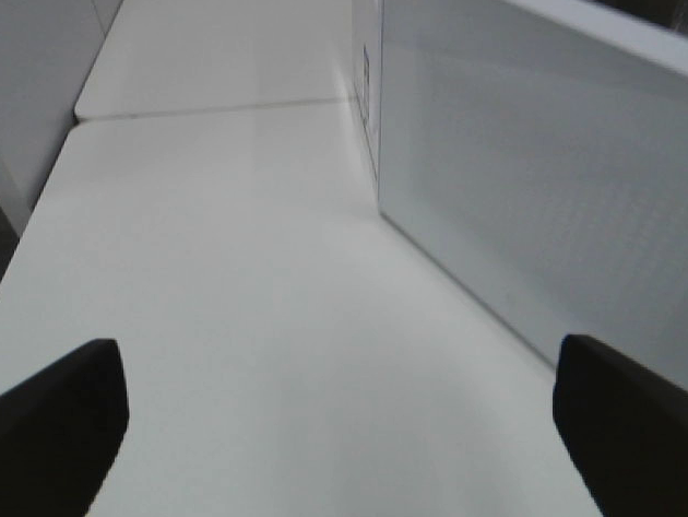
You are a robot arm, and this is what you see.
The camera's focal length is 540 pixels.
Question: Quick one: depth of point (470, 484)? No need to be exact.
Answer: 39 cm

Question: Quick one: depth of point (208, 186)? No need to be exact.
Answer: 63 cm

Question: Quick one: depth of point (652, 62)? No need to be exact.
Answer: 28 cm

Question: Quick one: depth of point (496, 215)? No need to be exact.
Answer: 44 cm

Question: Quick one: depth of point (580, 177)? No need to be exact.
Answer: 35 cm

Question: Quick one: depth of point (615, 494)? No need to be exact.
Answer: 10 cm

